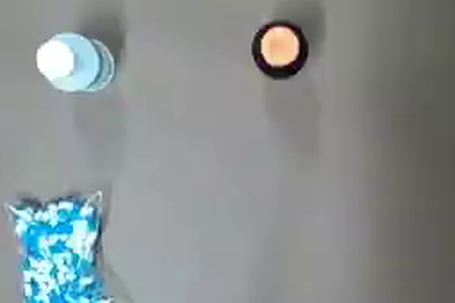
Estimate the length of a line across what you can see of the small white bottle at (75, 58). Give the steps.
Real size ≈ 4.6 cm
Edge pixels: (75, 32), (75, 91)
Size in pixels = 91 − 32 = 59 px
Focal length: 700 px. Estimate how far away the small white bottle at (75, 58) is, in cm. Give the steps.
Depth = focal length × real size ÷ size in pixels = 700 × 4.6 ÷ 59 = 54.6 cm
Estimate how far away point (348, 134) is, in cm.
62.3
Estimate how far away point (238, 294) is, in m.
0.645
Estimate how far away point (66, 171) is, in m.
0.630
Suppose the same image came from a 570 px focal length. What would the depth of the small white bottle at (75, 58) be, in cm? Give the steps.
Depth = focal length × real size ÷ size in pixels = 570 × 4.6 ÷ 59 = 44.4 cm
